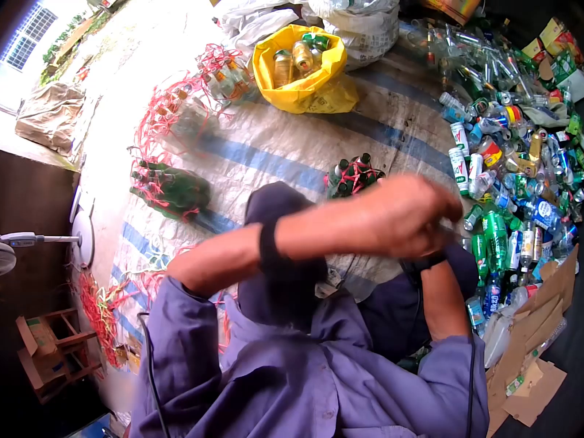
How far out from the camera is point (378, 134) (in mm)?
823

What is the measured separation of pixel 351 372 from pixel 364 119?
2.904 feet

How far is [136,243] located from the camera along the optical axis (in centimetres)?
98.4

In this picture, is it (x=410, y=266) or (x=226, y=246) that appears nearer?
(x=226, y=246)

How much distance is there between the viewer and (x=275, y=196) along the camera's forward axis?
13.92 inches

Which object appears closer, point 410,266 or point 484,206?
point 410,266

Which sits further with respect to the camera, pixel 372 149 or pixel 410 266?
pixel 372 149

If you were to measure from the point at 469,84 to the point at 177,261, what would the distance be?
4.461 ft

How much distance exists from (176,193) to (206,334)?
0.66m

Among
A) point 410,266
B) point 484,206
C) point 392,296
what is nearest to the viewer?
point 410,266

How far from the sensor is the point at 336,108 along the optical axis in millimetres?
809

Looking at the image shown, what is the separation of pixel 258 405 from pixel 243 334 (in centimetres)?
24.7

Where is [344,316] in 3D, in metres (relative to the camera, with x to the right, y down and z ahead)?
(0.108, 0.204, 0.432)

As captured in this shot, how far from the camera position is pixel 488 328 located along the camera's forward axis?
0.53 meters

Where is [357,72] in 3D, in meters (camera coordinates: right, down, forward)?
(0.309, -0.714, 0.893)

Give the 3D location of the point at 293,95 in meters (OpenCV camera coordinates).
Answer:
(0.000, -0.405, 0.661)

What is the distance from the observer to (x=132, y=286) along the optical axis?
0.96 meters

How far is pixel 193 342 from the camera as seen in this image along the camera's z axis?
0.648 feet

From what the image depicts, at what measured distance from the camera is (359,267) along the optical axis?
803 mm

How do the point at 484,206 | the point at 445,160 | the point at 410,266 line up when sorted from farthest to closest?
the point at 445,160 > the point at 484,206 > the point at 410,266

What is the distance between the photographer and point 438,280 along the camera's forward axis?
0.31 meters

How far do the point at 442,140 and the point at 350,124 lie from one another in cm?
42.3

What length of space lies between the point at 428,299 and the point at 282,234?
297 millimetres
